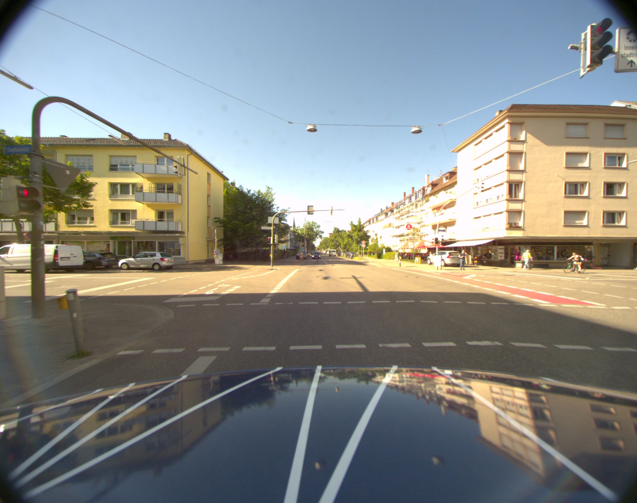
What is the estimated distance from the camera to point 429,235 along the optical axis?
37019 millimetres

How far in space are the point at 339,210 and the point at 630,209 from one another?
91.2 ft

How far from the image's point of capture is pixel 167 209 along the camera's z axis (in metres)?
22.9

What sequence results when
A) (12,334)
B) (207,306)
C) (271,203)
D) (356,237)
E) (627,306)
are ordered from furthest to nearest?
(356,237), (271,203), (627,306), (207,306), (12,334)

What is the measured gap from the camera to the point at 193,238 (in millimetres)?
24432

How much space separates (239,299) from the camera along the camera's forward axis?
7629 millimetres

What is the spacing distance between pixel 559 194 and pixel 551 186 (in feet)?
3.54

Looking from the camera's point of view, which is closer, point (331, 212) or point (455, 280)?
point (455, 280)

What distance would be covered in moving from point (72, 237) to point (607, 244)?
179 feet

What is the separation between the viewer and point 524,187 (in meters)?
21.1

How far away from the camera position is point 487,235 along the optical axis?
77.2 feet

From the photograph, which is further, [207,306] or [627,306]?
[627,306]

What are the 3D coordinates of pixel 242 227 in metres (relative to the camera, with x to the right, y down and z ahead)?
(-9.30, -3.23, 26.87)

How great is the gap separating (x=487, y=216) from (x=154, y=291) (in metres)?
29.4

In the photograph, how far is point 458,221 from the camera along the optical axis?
30995 mm

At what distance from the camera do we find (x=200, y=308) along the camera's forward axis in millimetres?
6613

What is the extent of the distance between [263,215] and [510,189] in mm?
26992

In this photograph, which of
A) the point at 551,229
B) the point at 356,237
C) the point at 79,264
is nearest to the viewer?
the point at 79,264

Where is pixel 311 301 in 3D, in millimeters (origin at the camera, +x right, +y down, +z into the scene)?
(-257, 1556, 7342)

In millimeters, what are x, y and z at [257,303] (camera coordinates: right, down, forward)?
(-1970, 1564, 7034)

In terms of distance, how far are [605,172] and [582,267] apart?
37.9ft

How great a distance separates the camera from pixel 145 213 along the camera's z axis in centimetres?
2290

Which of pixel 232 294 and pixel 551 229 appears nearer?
pixel 232 294
